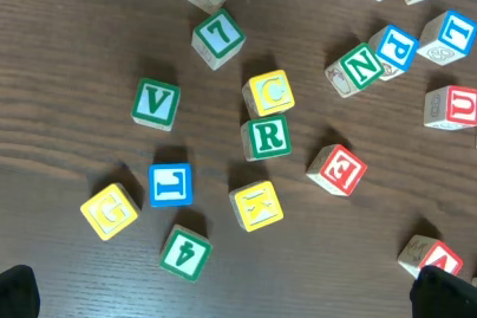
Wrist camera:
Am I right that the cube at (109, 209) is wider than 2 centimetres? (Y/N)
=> Y
